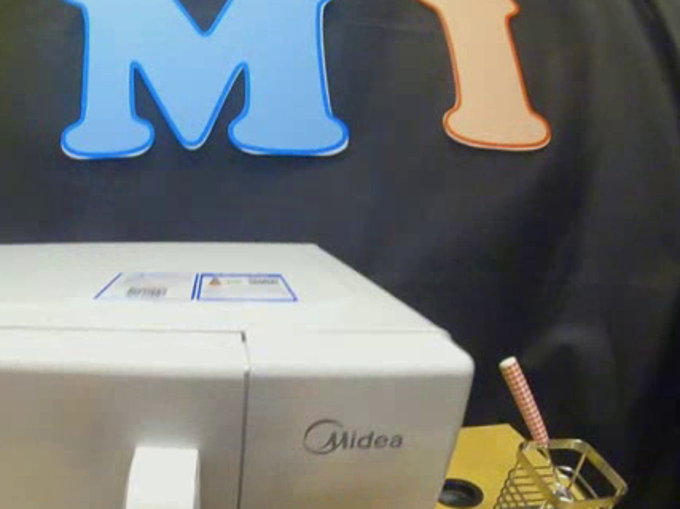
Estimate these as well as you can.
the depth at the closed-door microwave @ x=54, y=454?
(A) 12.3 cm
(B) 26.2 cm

A

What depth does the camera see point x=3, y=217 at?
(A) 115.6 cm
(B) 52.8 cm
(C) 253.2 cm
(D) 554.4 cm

B

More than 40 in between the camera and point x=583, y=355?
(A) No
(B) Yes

A

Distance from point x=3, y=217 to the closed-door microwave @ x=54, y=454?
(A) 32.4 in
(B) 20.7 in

B

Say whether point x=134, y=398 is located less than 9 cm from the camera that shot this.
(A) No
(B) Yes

A

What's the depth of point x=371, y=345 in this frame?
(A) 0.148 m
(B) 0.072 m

A

